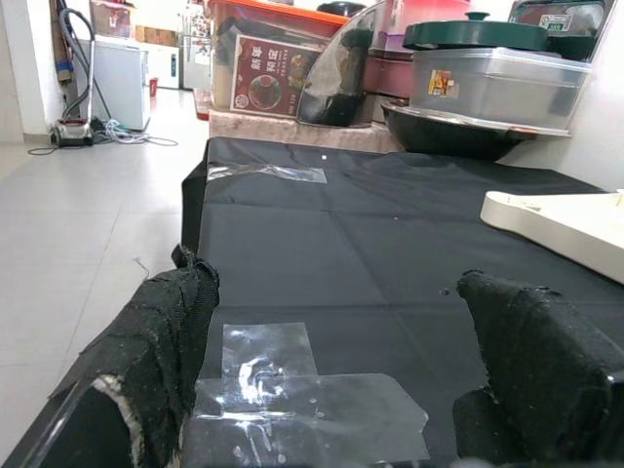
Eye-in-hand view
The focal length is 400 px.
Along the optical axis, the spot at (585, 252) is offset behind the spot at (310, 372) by 21.0cm.
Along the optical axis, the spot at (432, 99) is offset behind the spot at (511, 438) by 88.0cm.
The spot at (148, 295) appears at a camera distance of 7.8cm.
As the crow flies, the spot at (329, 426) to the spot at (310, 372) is 3.8cm.
